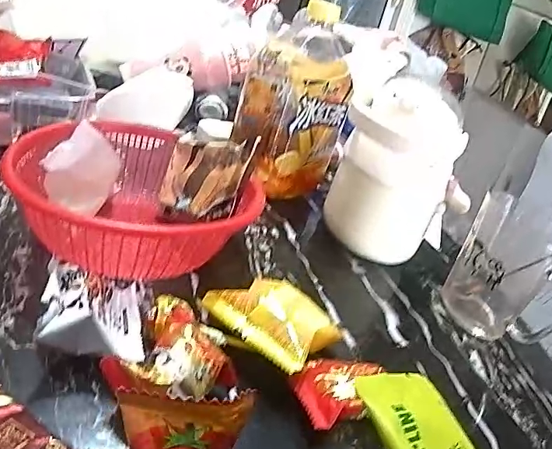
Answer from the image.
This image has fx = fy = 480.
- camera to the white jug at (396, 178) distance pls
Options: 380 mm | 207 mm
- 380 mm
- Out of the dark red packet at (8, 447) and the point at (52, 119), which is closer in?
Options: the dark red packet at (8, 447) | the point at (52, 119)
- the dark red packet at (8, 447)
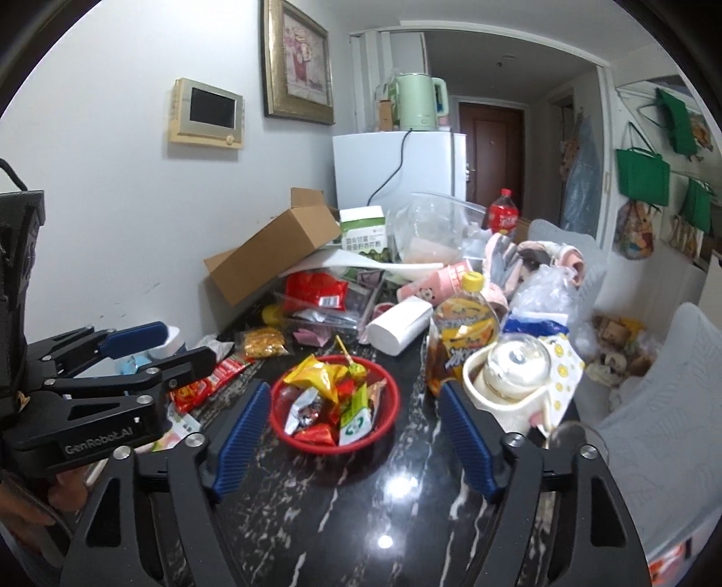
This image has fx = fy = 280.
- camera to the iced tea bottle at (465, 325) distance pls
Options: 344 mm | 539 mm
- 344 mm
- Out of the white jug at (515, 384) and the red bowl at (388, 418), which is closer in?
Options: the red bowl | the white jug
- the white jug
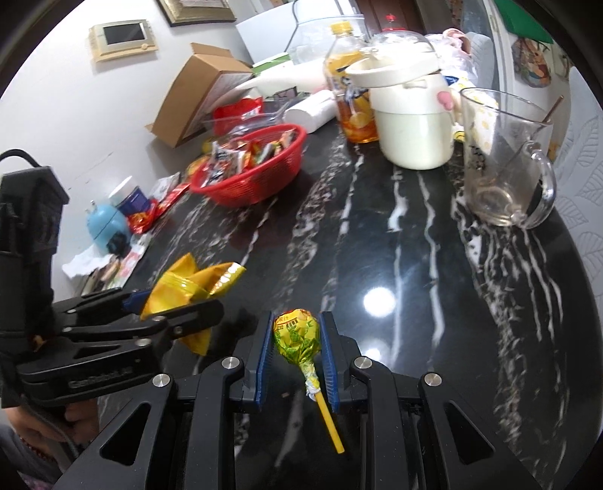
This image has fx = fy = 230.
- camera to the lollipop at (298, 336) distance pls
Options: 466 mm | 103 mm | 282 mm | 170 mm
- 103 mm
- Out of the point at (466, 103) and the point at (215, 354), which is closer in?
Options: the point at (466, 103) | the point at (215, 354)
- the point at (466, 103)
